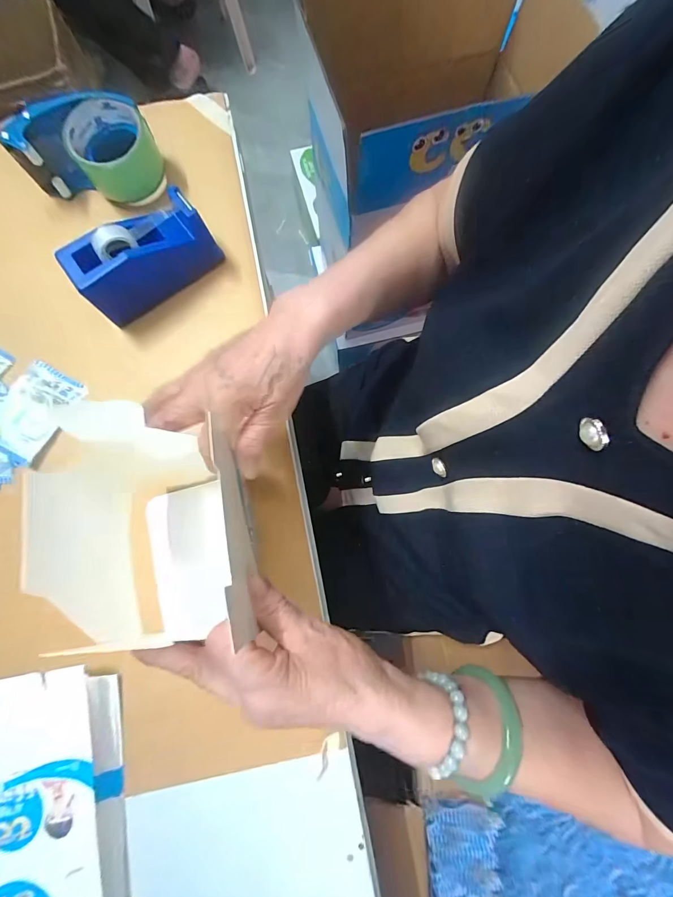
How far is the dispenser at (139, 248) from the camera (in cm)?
38.3
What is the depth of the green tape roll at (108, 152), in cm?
40.9
